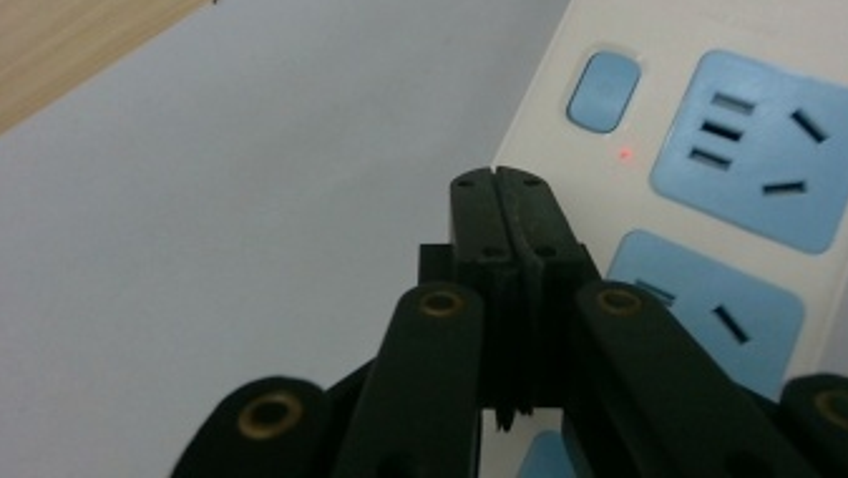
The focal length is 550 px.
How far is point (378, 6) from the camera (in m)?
0.173
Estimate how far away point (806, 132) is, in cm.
10.6
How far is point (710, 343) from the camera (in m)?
0.100
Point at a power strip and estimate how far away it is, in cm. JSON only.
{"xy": [715, 109], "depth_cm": 11.2}
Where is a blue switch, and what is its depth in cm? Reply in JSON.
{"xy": [605, 91], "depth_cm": 11.8}
